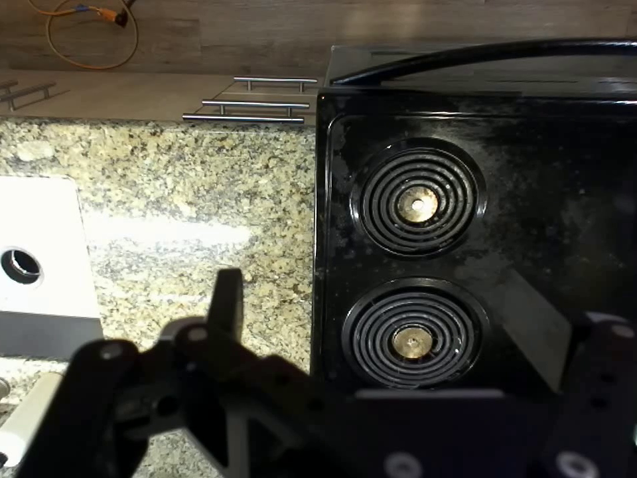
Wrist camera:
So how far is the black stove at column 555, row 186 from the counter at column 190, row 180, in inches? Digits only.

20.9

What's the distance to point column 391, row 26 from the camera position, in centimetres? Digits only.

144.5

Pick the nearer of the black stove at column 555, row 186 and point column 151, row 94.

black stove at column 555, row 186

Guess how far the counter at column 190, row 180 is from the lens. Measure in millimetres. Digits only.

754

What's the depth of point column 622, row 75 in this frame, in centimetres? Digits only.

73.8

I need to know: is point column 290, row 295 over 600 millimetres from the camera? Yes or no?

yes

